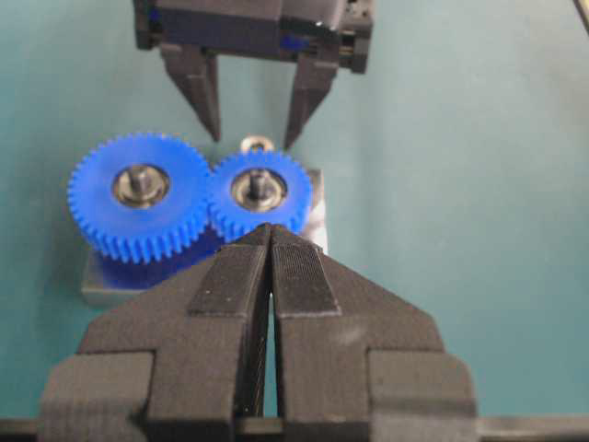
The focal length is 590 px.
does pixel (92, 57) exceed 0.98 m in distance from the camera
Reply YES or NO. NO
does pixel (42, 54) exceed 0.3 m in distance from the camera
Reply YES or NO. YES
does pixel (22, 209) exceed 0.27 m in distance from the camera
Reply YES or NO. YES
